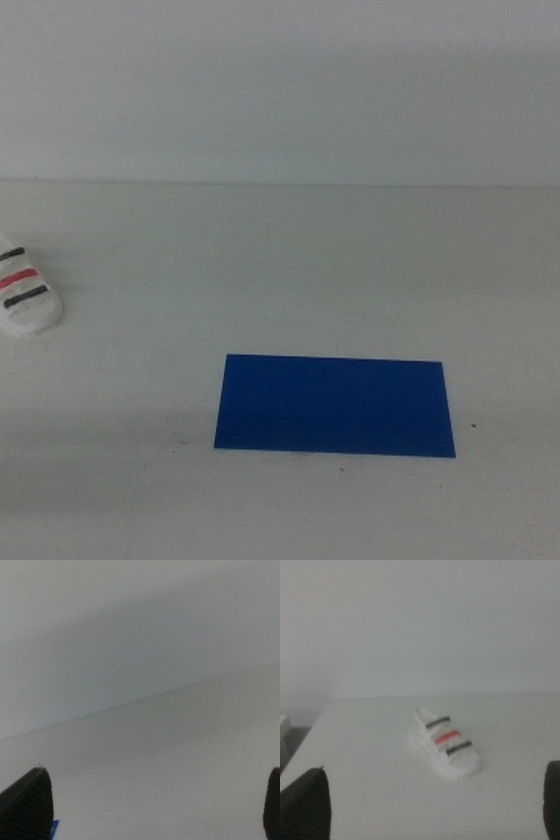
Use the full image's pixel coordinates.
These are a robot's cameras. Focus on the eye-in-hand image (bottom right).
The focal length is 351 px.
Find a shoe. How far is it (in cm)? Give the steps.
Position in the image: (444, 744)
Opposite edges: (426, 758), (458, 729)
Size in the image = √((458 − 426)² + (758 − 729)²) = 43 px
Physical size ≈ 5.7 cm
Depth = focal length × physical size ÷ size in the image = 351 × 5.7 ÷ 43 = 46.5 cm
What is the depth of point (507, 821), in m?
0.36
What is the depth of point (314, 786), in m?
0.10
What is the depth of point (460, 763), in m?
0.43
